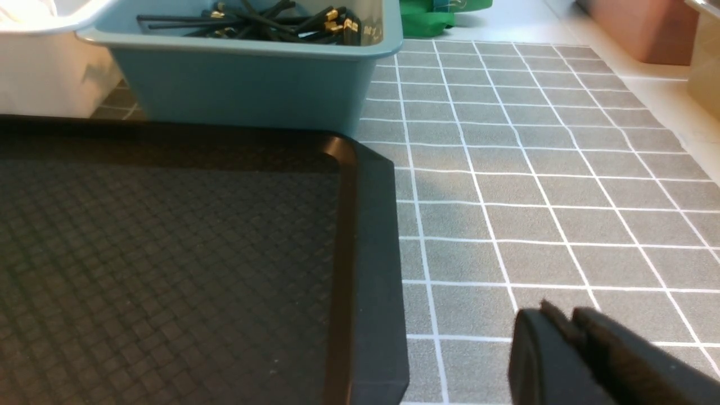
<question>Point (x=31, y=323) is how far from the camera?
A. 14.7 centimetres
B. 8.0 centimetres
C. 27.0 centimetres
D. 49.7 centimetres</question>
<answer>C.</answer>
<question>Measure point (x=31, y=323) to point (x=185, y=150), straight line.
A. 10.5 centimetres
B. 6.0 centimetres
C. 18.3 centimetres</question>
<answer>C.</answer>
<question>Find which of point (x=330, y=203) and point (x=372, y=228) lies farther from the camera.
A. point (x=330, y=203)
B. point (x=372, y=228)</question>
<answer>A.</answer>
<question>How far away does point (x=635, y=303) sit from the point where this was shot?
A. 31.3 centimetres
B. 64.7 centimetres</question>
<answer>A.</answer>
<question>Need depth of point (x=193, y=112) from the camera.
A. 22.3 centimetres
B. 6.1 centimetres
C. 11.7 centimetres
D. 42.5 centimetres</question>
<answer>D.</answer>
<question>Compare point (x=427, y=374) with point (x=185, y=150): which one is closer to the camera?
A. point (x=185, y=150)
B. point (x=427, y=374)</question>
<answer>B.</answer>
